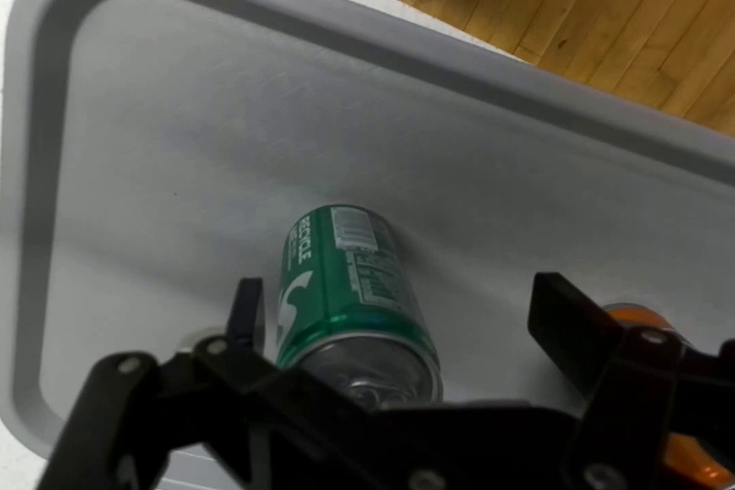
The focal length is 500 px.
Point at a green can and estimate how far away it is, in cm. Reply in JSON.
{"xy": [352, 334], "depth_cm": 15.4}
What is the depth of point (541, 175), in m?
0.237
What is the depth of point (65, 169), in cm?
23.8
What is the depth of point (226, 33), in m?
0.210
